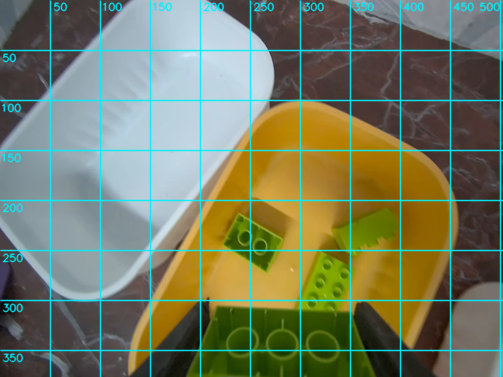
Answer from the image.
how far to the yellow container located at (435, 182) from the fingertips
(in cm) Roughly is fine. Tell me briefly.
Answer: The yellow container located at (435, 182) sits 14 centimeters from the gripper's fingertips.
